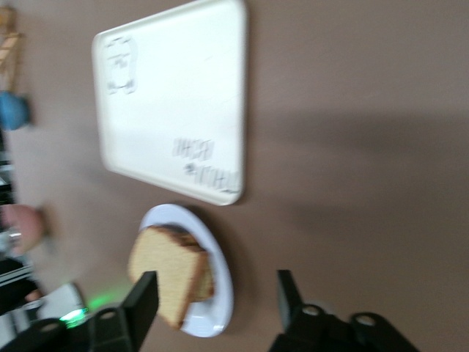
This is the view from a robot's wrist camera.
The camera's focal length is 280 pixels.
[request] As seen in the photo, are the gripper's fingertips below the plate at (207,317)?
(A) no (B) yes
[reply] (A)
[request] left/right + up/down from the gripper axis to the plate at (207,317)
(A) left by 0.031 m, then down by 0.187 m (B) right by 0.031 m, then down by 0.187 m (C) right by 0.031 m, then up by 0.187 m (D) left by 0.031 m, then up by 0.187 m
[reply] (A)
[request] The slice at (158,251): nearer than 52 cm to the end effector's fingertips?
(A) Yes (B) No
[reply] (A)
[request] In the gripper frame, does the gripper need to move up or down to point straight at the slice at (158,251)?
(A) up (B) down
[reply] (B)
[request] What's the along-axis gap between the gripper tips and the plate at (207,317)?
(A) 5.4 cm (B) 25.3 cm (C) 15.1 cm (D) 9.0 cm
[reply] (B)
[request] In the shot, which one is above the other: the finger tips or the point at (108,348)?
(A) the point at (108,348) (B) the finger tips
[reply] (B)
